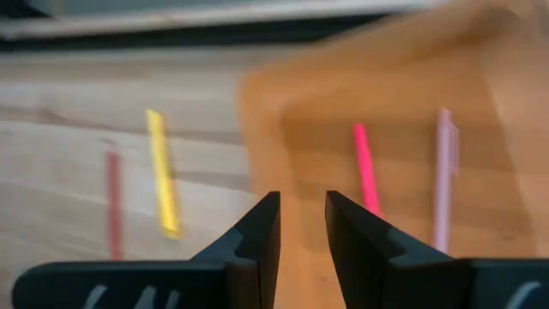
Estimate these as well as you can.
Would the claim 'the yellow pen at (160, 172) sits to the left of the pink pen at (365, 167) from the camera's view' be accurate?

yes

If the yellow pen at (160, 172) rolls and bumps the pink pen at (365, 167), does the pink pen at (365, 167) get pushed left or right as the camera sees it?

right

